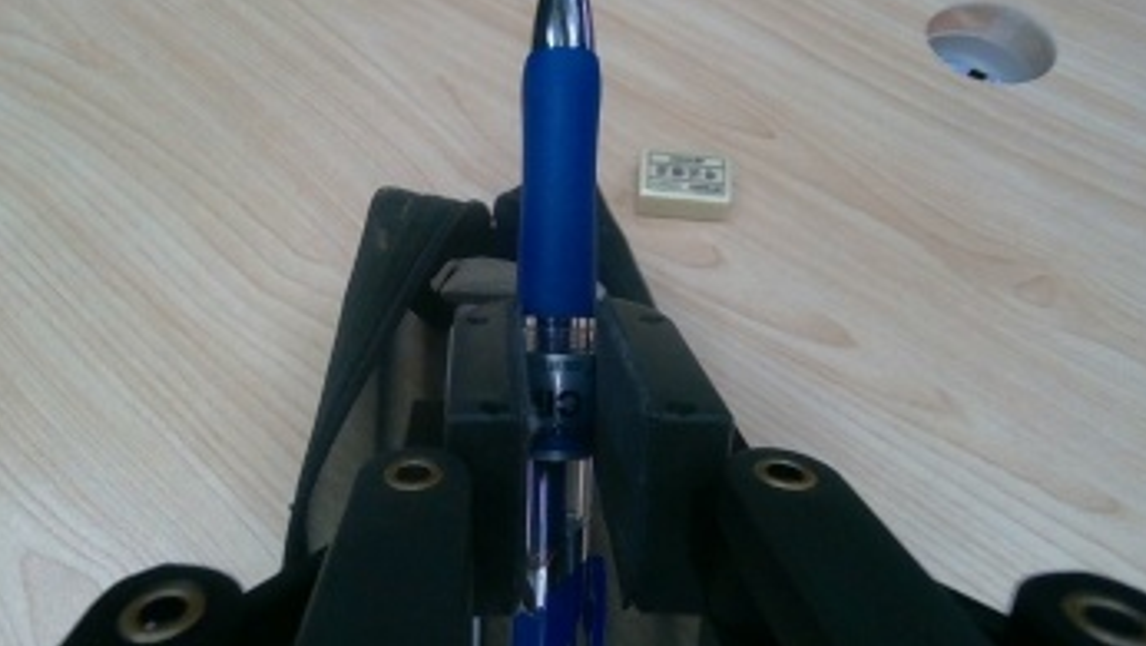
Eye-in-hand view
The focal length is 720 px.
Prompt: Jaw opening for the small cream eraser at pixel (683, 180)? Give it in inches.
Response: 0.9

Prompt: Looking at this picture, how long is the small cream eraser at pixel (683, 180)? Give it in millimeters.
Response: 32

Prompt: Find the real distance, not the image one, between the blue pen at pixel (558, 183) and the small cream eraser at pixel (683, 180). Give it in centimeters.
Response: 16.4

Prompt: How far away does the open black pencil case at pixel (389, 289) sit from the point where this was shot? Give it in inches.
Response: 6.8

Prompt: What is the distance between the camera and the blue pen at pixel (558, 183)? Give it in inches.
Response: 4.2

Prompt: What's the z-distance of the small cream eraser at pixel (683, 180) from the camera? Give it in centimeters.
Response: 25.6

